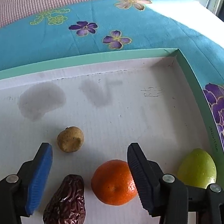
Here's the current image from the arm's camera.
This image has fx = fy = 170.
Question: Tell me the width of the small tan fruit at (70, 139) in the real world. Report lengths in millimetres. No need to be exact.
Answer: 27

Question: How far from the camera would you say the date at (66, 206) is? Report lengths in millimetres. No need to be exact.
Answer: 112

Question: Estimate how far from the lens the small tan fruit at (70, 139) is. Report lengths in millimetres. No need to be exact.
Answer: 148

